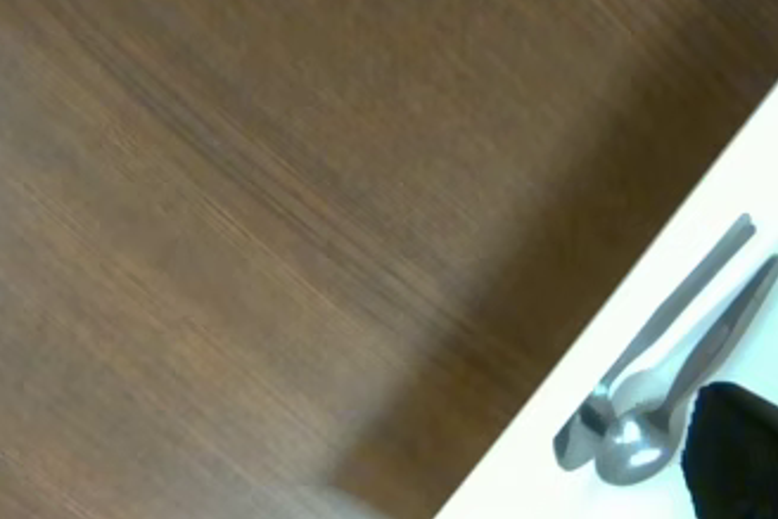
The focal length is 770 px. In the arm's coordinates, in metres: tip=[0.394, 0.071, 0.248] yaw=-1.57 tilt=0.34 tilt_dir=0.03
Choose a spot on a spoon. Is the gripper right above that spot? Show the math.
Spoon: pixel (641, 441)
Spot straight below the gripper: (332, 165)
Error right in the image ≈ 0.145 m
Error up in the image ≈ -0.126 m
Image right, in the arm's axes = (cos(yaw), sin(yaw)) = (cos(-1.57), sin(-1.57)) = (0.001, -1.000)
Image up, in the arm's axes = (-sin(yaw), cos(yaw)) = (1.000, 0.001)
Move = error right · image right + error up · image up = 0.145 · (0.001, -1.000) + (-0.126) · (1.000, 0.001) = (-0.126, -0.145) m
Goal = tip + move = (0.394, 0.071) + (-0.126, -0.145) = (0.268, -0.074) m
Length of the move = √((-0.126)² + (-0.145)²) = 0.192 m
Lined up (within 0.02 m)? 0.192 ≥ 0.02, so no
